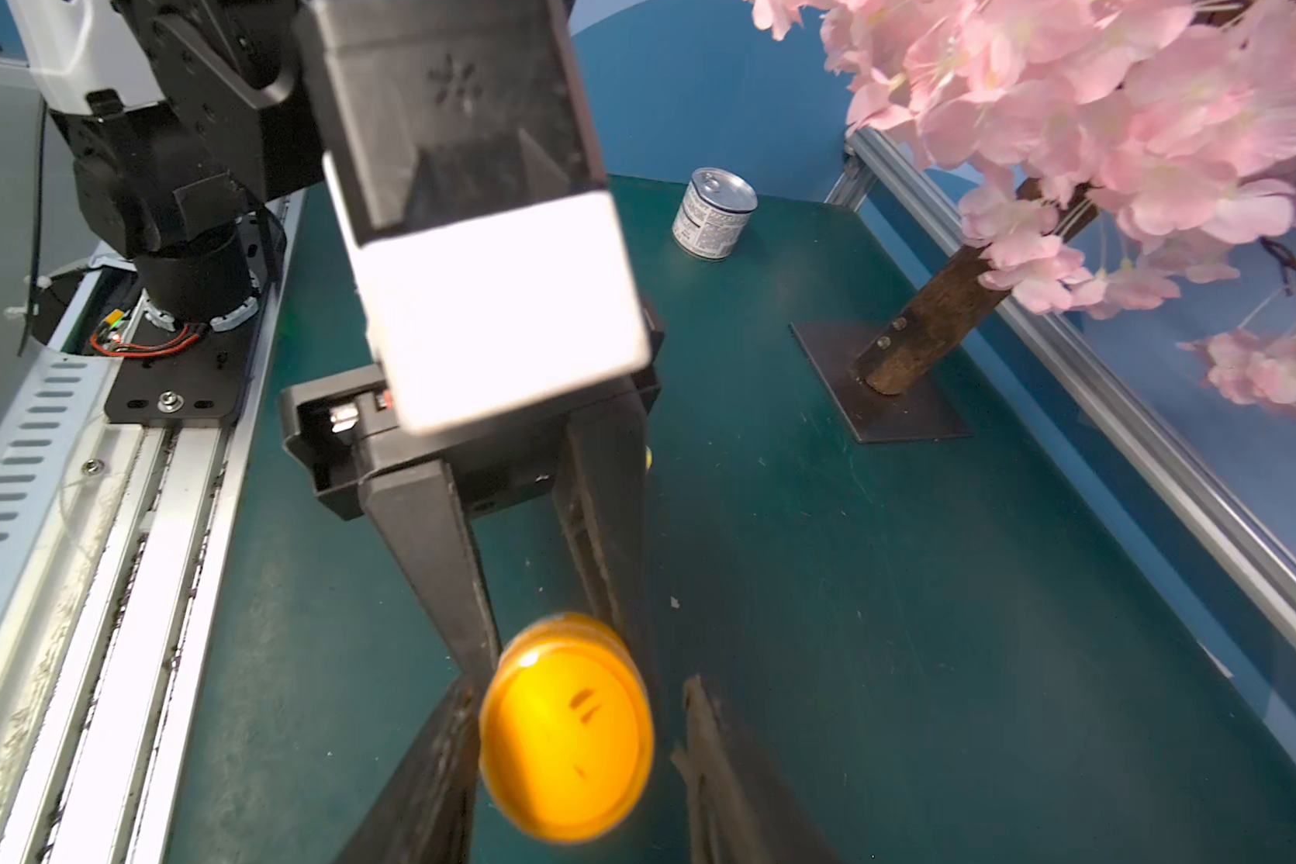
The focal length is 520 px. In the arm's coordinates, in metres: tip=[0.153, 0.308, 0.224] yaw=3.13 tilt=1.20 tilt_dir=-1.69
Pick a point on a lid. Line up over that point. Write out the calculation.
Lid: at (565, 751)
Going straight down, the gripper lands at: (461, 835)
Gap right in the image ≈ -0.001 m
Gap up in the image ≈ -0.005 m, ignoring height (the point only appears above the landing spot because of the viewpoint)
Image right, in the arm's axes = (cos(yaw), sin(yaw)) = (cos(3.13), sin(3.13)) = (-1.000, 0.012)
Image up, in the arm's axes = (-sin(yaw), cos(yaw)) = (-0.012, -1.000)
Move = gap right · image right + gap up · image up = -0.001 · (-1.000, 0.012) + (-0.005) · (-0.012, -1.000) = (0.001, 0.005) m
Goal = tip + move = (0.153, 0.308) + (0.001, 0.005) = (0.154, 0.313) m
Distance to move = √(0.001² + 0.005²) = 0.005 m
Already lined up (within 0.02 m)? 0.005 < 0.02, so yes
